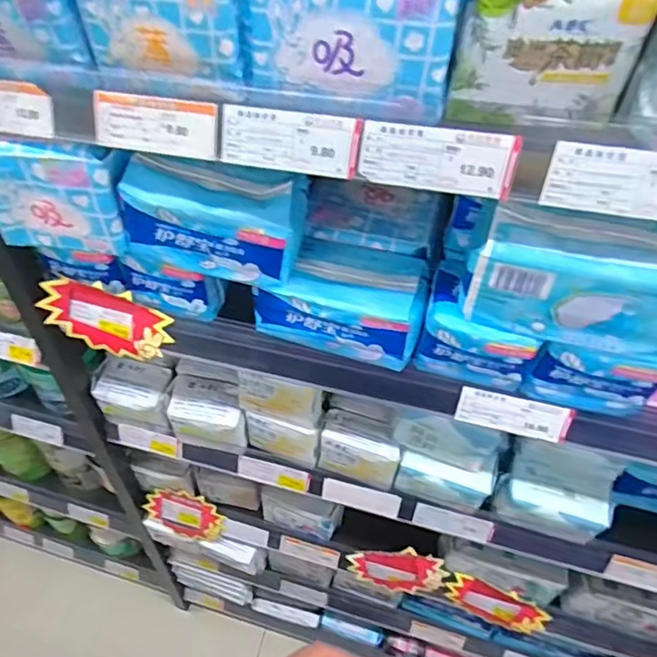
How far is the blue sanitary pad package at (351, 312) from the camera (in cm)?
55.7
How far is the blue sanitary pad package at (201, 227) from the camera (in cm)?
51.0
